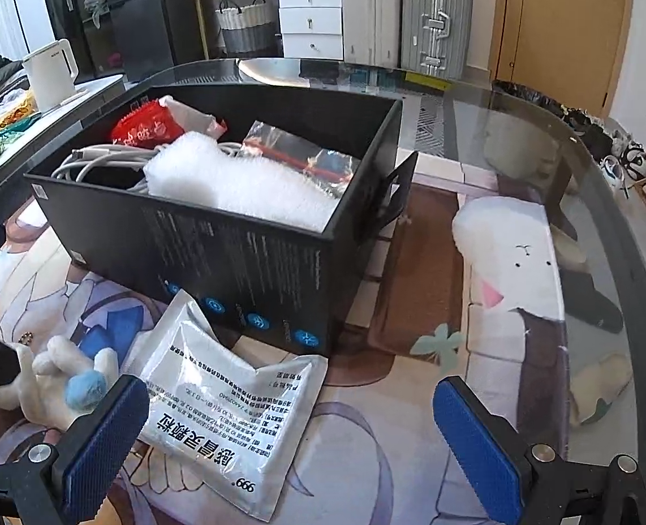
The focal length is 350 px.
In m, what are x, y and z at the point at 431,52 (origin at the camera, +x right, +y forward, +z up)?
(0.564, 1.464, 1.059)

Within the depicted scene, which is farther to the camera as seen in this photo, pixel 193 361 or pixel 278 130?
pixel 278 130

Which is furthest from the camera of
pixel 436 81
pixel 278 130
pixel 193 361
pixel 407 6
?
pixel 407 6

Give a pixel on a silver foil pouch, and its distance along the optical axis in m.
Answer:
(230, 412), 0.122 m

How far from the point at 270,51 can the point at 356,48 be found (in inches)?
22.47

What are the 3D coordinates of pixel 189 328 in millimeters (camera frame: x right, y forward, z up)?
(-55, 134, -27)

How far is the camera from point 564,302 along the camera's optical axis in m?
0.17

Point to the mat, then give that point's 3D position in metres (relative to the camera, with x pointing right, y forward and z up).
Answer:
(388,514), at (0.027, 0.103, -0.093)

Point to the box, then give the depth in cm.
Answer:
(230, 254), 11.5 cm

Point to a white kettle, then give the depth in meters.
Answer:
(52, 73), 0.715 meters

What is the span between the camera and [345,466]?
0.12 metres

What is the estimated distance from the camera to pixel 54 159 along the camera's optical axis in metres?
0.15

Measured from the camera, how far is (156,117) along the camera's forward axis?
16.3cm

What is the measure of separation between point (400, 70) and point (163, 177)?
46.9cm

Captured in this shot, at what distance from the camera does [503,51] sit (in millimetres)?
1673

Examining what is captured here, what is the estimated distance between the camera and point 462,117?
0.36m

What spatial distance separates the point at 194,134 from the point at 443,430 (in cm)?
16.2

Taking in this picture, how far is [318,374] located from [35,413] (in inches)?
4.93

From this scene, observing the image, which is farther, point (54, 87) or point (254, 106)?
point (54, 87)

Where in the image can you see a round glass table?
(615, 209)

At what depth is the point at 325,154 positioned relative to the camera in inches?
7.56

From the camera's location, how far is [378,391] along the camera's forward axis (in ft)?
0.46
